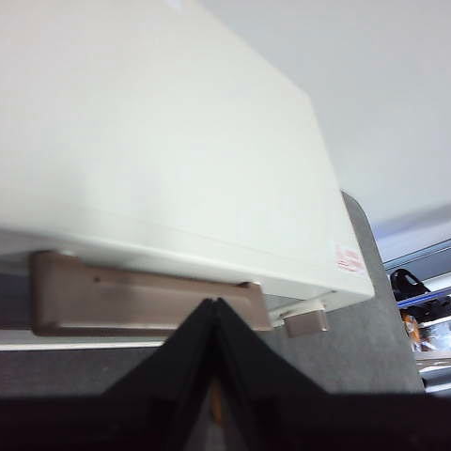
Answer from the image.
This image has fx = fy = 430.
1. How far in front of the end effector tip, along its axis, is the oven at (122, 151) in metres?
0.082 m
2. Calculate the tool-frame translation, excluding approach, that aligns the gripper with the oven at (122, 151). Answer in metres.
left 0.041 m; up 0.036 m
